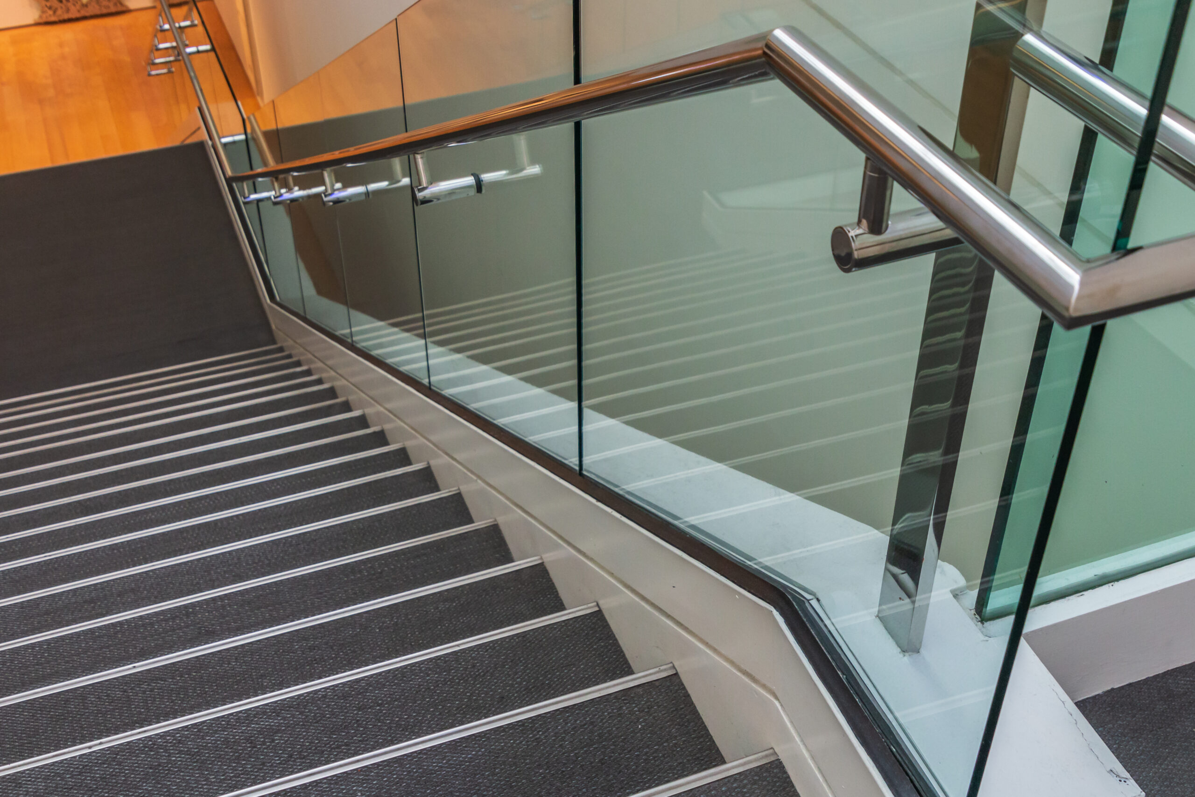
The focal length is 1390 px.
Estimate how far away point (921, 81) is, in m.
1.342
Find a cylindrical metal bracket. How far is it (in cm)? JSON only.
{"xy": [890, 240], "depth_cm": 125.8}
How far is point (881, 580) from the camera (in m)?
1.473
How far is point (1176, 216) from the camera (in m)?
1.315
